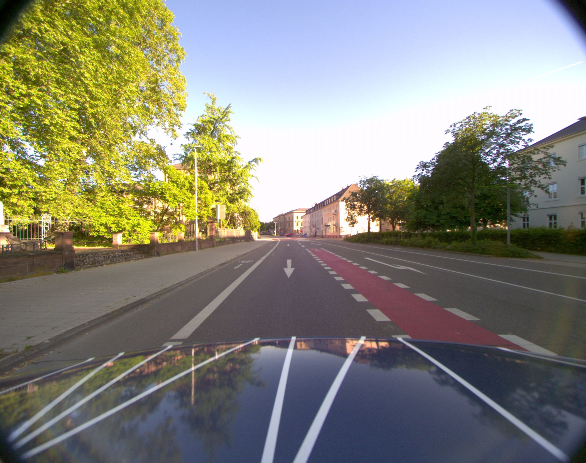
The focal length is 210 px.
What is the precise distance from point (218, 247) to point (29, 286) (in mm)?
15831

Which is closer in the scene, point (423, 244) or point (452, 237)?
point (423, 244)

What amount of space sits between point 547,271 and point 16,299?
17663 millimetres

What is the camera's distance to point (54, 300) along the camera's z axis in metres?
4.96

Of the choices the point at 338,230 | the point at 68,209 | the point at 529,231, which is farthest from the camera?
the point at 338,230

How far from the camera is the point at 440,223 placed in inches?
1049

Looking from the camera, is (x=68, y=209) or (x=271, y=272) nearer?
(x=271, y=272)

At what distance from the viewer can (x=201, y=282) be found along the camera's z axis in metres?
7.19

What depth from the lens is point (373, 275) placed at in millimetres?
7721

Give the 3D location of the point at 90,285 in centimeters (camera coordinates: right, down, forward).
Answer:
(-624, 158, 631)

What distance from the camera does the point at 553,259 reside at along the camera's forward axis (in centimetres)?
1234

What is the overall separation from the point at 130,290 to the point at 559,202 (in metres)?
44.0

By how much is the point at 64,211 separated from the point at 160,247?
61.9 feet

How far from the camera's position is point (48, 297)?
5.17m

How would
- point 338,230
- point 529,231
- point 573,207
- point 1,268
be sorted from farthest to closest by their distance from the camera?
point 338,230 > point 573,207 > point 529,231 > point 1,268

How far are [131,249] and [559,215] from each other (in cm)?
4588

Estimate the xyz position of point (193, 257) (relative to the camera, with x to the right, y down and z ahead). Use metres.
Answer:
(-6.42, 1.53, 13.10)

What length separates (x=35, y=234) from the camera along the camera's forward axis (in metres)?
29.5

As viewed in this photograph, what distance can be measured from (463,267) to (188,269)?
12.4 meters

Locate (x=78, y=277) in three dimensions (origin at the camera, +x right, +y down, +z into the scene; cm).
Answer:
(-768, 155, 734)

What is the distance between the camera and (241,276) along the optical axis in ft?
26.5

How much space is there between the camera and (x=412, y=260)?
11.9m

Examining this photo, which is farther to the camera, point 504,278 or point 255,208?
point 255,208
